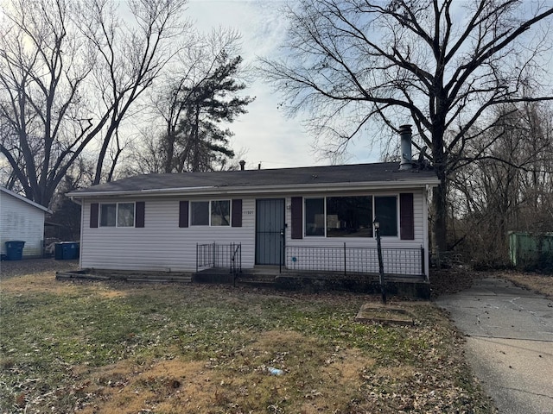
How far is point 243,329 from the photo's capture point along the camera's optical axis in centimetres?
546

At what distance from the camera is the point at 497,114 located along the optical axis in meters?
15.7

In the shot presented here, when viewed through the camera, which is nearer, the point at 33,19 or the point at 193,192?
the point at 193,192

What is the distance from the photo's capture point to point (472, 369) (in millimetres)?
3941

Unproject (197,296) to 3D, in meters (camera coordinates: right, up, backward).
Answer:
(-1.84, -2.08, -7.96)

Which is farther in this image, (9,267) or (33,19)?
(33,19)

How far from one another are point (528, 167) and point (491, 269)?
5.65 metres

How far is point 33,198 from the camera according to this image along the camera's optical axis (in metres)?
25.5

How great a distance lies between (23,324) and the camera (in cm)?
578

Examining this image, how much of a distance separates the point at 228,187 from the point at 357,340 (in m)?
6.21

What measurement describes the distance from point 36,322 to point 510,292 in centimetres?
1059

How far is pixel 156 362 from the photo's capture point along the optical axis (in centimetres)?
418

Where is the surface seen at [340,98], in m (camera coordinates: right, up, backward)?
(2.89, 4.87, -15.35)

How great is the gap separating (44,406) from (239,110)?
23.2m

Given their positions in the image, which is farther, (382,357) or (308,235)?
(308,235)

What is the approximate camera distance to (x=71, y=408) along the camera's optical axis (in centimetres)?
320

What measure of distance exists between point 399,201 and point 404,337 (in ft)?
14.6

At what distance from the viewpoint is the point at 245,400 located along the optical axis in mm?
3215

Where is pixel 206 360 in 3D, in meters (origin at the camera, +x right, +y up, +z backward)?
(-0.86, -1.89, -4.21)

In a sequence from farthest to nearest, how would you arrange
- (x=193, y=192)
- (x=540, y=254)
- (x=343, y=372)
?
(x=540, y=254)
(x=193, y=192)
(x=343, y=372)

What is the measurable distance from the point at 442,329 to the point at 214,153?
21402 mm

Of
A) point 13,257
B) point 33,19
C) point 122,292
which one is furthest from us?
point 33,19

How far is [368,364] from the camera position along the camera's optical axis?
4031mm
